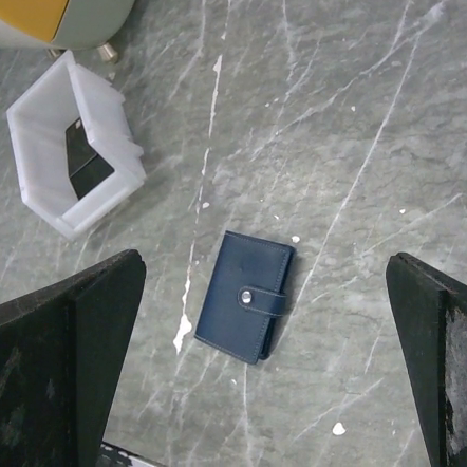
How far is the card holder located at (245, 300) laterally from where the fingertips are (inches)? 1.1in left or so.
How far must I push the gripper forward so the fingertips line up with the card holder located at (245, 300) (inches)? 3.5in along the approach axis.
